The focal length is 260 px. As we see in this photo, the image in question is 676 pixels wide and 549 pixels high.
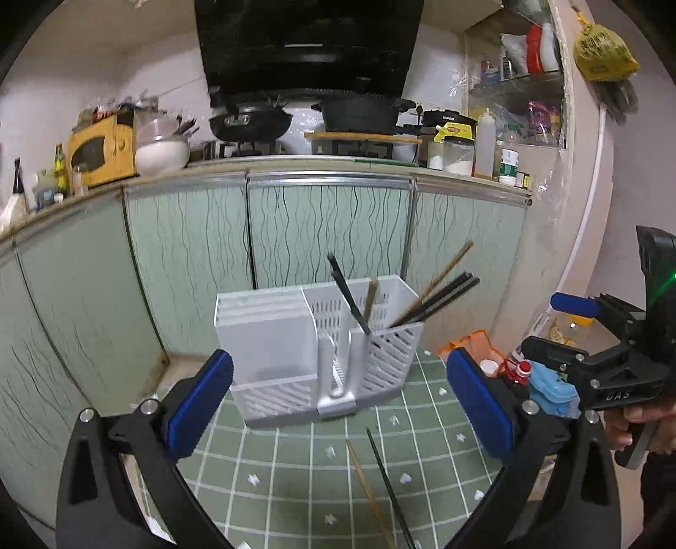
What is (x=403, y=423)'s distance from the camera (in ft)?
1.111

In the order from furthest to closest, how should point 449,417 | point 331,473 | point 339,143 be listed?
1. point 339,143
2. point 449,417
3. point 331,473

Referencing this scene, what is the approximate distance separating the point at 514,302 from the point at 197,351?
48.05 inches

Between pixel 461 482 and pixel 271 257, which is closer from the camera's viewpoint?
pixel 461 482

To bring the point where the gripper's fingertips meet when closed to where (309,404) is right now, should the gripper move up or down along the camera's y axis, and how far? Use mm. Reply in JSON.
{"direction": "down", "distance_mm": 126}

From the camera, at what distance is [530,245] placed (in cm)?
70.3

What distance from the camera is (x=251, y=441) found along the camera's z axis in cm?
29.5

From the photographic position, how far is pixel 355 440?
31.3cm

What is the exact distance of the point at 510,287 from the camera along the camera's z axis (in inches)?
31.92

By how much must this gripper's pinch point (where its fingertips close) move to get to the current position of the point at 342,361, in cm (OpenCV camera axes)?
(0.5, 6.1, 16.9)

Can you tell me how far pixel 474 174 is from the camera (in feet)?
2.369

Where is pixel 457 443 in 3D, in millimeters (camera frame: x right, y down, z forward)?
(176, 238, 298)

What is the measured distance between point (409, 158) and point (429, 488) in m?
1.233

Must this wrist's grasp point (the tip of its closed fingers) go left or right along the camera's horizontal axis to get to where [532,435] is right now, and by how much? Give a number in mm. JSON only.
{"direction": "right", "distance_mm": 56}

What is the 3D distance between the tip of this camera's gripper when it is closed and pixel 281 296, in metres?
0.182

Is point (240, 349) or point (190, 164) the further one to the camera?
point (190, 164)

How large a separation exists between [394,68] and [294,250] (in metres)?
0.896

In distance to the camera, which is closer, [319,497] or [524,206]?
[319,497]

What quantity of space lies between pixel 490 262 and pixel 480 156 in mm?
359

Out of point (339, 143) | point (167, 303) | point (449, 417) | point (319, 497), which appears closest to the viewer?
point (319, 497)

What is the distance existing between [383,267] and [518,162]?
63.0cm

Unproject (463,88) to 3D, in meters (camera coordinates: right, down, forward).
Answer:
(0.645, -0.994, 0.943)

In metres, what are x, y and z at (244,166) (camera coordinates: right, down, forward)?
(-0.252, -0.308, 0.617)

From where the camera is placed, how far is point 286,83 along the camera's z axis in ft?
2.919

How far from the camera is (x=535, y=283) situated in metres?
0.680

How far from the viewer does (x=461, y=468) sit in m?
0.259

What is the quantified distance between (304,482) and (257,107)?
3.201 feet
